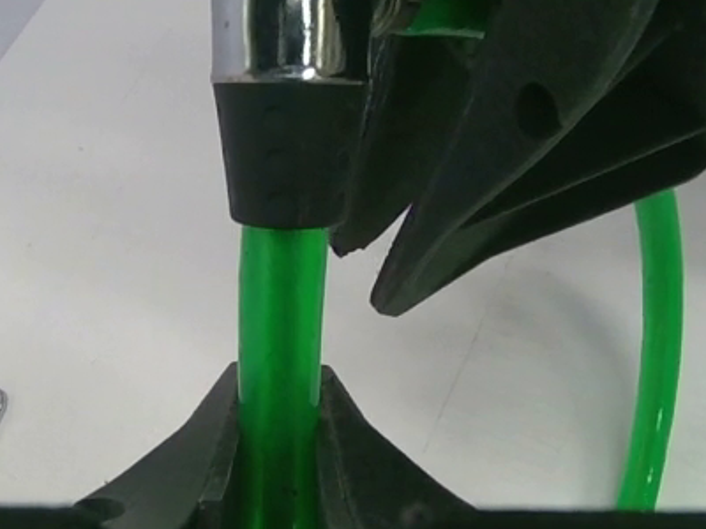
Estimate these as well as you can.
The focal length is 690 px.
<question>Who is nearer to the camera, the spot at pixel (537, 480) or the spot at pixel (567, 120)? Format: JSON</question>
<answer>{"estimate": "spot at pixel (567, 120)"}</answer>
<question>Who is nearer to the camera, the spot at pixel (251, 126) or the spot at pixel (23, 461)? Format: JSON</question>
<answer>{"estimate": "spot at pixel (251, 126)"}</answer>
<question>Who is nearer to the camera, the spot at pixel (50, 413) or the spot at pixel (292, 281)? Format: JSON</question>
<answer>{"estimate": "spot at pixel (292, 281)"}</answer>
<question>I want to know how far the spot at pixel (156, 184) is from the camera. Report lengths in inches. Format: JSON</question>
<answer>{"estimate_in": 16.1}</answer>
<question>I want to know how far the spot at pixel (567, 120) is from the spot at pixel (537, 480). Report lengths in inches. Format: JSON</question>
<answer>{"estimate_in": 7.6}</answer>
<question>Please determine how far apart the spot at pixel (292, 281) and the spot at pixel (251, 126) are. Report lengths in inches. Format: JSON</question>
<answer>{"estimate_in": 0.9}</answer>
